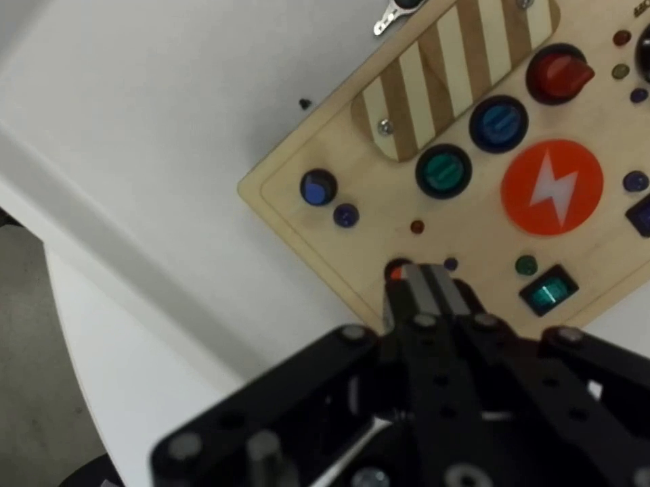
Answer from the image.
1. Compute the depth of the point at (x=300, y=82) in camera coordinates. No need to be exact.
about 227 millimetres
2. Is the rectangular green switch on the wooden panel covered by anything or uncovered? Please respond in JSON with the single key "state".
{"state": "uncovered"}
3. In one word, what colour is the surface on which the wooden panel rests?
White
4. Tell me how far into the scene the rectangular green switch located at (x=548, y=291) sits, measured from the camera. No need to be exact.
about 209 millimetres
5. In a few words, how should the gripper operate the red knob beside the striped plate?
Grip its raised ridge and twist gently.
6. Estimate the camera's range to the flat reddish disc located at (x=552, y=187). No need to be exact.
about 200 millimetres
